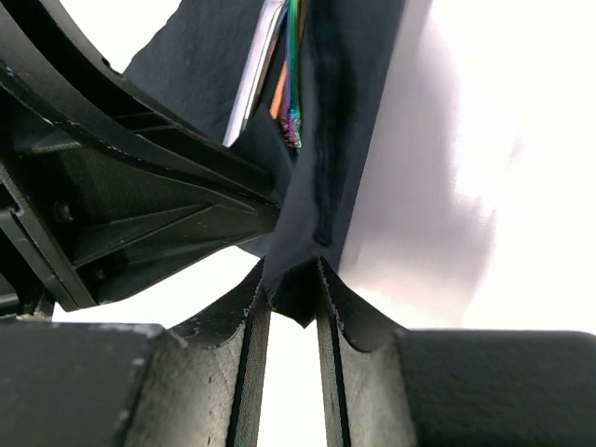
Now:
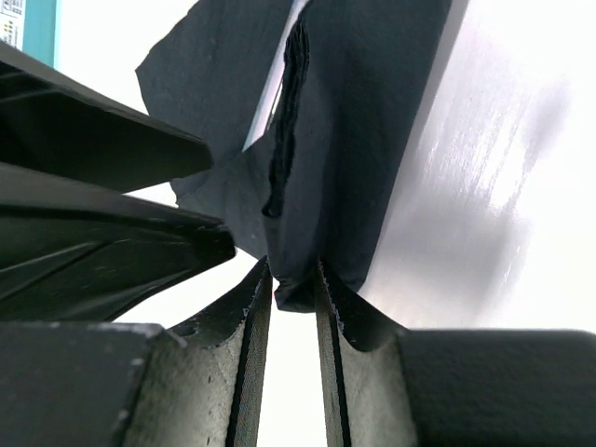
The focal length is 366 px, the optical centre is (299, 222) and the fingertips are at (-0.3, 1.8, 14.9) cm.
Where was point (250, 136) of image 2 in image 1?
[228, 132]
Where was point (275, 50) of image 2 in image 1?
[247, 51]
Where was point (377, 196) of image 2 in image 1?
[347, 179]
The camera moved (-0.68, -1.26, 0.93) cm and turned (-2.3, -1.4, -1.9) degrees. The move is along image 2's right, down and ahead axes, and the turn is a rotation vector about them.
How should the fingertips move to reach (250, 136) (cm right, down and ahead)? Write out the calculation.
Match in image 1: (228, 132)
Lens distortion: small
With the camera's turn undone = (228, 132) rotated by (2.3, 1.4, 1.9) degrees = (240, 115)
Parallax in y = 115 - 136 = -21 px
Pixels from centre = 115 - 222 = -107 px
Depth = (focal length × move down - pixels from centre × move ahead) / parallax = (366 × (-1.26) - (-107) × 0.93) / (-21) = (-461.16 - (-99.51)) / (-21) = -361.65 / (-21) = 17.2 cm
Right of the camera = (x - centre x) × depth / focal length = (250 - 299) × 17.2 / 366 = -2.3 cm
Down from the camera = (y - centre y) × depth / focal length = (136 - 222) × 17.2 / 366 = -4.0 cm
From the fingertips = (right, down, depth) - fingertips = (-2.3, -4.0, 17.2) - (-0.3, 1.8, 14.9) = (-2.0, -5.8, 2.3) cm
Between the fingers? no
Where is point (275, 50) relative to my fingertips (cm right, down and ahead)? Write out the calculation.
Match in image 1: (247, 51)
Lens distortion: small
With the camera's turn undone = (247, 51) rotated by (2.3, 1.4, 1.9) degrees = (261, 32)
Parallax in y = 32 - 50 = -18 px
Pixels from centre = 32 - 222 = -190 px
Depth = (focal length × move down - pixels from centre × move ahead) / parallax = (366 × (-1.26) - (-190) × 0.93) / (-18) = (-461.16 - (-176.7)) / (-18) = -284.46 / (-18) = 15.8 cm
Right of the camera = (x - centre x) × depth / focal length = (275 - 299) × 15.8 / 366 = -1.0 cm
Down from the camera = (y - centre y) × depth / focal length = (50 - 222) × 15.8 / 366 = -7.4 cm
From the fingertips = (right, down, depth) - fingertips = (-1.0, -7.4, 15.8) - (-0.3, 1.8, 14.9) = (-0.7, -9.2, 0.9) cm
Between the fingers? no
